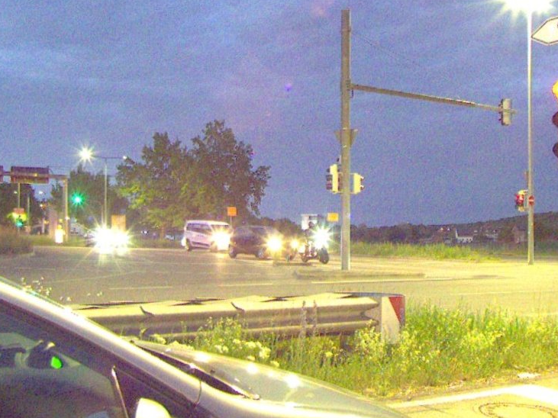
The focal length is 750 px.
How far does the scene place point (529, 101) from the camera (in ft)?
111

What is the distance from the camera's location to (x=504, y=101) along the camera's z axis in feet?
96.5

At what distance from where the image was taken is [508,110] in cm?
2905

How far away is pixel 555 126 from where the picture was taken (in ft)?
32.6

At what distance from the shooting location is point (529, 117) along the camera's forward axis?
3392 cm

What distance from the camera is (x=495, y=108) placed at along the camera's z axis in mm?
28568

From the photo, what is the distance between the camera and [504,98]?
29.7 m
